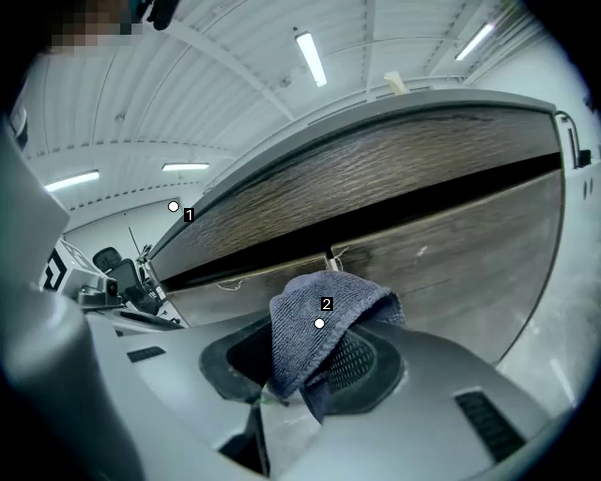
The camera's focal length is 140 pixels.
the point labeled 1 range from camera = 330.2 centimeters
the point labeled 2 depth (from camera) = 6.9 centimeters
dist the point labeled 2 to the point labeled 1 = 513.3 centimeters
